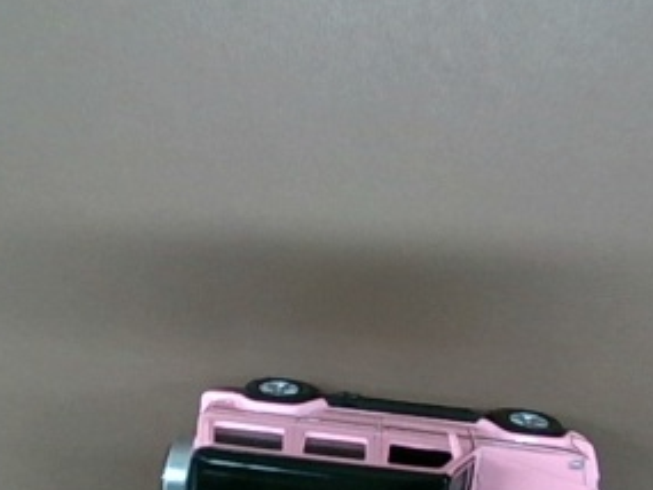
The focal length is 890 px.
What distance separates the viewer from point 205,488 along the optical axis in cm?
24.8

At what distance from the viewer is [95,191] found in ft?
0.933

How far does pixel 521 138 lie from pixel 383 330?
2.95 inches

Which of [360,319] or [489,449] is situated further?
[360,319]

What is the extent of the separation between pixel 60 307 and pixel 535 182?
15.7 centimetres

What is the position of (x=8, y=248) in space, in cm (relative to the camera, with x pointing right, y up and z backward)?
(-10.1, -0.1, -28.9)

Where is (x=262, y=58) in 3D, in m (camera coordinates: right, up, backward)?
(-0.019, 0.057, -0.274)

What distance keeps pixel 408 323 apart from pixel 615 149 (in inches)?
3.34

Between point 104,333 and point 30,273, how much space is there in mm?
30

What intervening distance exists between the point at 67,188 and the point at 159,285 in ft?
0.136

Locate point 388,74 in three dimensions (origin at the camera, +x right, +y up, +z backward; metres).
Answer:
(0.019, 0.052, -0.272)

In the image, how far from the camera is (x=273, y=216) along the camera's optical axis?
0.282 meters

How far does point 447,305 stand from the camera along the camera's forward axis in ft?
0.928

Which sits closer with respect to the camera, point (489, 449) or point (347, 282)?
point (489, 449)

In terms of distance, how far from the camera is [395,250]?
28.1 centimetres

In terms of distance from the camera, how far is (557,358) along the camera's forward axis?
28.3 cm

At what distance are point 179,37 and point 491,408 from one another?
0.153m

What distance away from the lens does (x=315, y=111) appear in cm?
27.5

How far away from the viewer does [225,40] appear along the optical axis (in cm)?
27.4

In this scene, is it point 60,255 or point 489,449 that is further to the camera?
point 60,255

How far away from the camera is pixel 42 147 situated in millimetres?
283
